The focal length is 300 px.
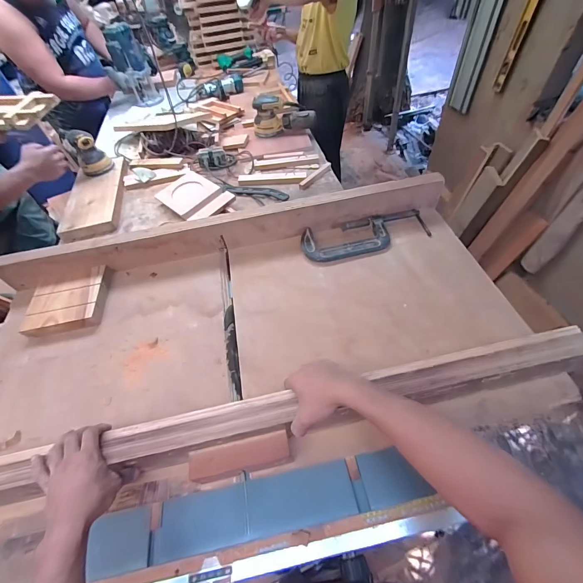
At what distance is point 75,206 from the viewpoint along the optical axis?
3.326 ft

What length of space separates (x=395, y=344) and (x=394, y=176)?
2.096 meters

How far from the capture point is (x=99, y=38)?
1.629 metres

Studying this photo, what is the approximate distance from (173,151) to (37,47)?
870 mm

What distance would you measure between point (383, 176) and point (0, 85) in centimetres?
269.4

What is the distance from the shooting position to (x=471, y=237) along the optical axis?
158.7cm

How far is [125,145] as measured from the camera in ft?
4.319

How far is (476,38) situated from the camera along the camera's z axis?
147.8 cm

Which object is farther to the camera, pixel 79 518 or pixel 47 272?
pixel 47 272

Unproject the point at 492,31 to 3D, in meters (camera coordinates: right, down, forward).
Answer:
(0.951, -1.227, 1.402)

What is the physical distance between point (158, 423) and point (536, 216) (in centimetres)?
164.7

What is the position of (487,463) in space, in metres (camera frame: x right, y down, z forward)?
(0.217, 0.190, 0.328)

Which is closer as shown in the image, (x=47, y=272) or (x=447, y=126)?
(x=47, y=272)

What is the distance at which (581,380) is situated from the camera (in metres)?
1.295

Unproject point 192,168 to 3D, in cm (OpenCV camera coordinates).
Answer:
(-38.8, -48.1, 116.2)

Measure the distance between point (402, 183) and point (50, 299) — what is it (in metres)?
0.975

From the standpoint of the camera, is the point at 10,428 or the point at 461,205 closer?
the point at 10,428

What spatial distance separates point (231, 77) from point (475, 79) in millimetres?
1263

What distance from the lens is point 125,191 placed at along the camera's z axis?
111.8cm

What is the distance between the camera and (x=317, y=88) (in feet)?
4.968

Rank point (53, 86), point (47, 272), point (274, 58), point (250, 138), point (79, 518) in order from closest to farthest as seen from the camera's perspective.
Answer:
point (79, 518), point (47, 272), point (250, 138), point (53, 86), point (274, 58)

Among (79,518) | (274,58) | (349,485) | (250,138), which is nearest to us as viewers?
(79,518)

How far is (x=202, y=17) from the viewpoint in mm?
1727
